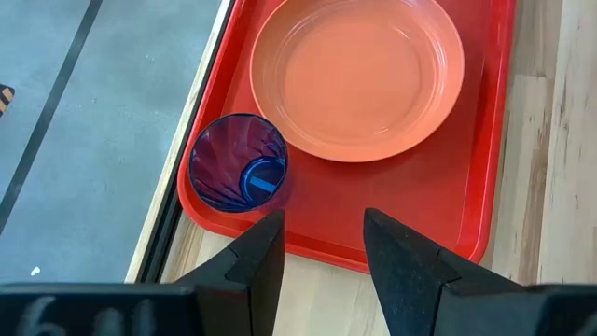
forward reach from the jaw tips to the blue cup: 9 inches
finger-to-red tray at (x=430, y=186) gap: 11 inches
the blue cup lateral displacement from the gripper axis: Left: 3 inches
